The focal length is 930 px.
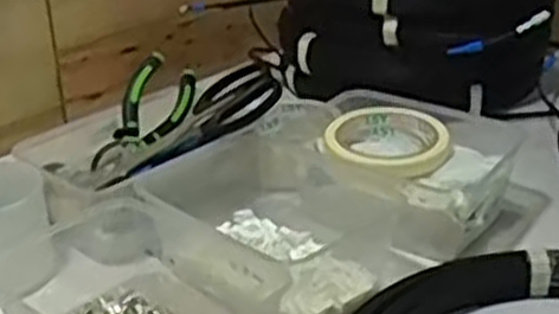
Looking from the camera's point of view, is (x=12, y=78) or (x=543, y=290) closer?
(x=543, y=290)

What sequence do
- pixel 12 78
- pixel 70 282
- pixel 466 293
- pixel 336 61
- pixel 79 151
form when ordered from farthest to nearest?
pixel 12 78 > pixel 336 61 > pixel 79 151 > pixel 70 282 > pixel 466 293

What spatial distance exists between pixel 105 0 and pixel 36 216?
1.399ft

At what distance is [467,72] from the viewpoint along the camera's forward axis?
87.6cm

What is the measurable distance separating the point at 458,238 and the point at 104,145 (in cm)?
29.9

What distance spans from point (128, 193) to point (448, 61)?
345mm

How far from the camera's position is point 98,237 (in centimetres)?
71.0

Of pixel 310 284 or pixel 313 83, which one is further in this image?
pixel 313 83

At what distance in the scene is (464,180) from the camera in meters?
0.687

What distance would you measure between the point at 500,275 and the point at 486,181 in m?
0.078

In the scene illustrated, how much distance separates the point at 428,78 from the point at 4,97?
0.451 metres

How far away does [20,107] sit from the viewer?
1.029m

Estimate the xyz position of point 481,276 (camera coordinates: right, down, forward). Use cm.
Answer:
(13.7, 8.1, 62.8)

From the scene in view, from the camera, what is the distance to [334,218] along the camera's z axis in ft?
2.460

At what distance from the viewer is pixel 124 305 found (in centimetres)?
64.9

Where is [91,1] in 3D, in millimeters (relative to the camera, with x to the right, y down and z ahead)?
(-206, -171, 1041)

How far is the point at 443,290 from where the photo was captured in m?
0.616

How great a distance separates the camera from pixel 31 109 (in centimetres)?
103.9

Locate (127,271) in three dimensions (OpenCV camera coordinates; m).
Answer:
(-0.109, 0.082, 0.693)

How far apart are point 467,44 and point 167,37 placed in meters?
0.438

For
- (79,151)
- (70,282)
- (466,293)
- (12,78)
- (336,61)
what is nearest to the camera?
(466,293)

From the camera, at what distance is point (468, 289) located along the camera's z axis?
0.622 meters

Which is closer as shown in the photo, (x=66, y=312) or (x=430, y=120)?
(x=66, y=312)
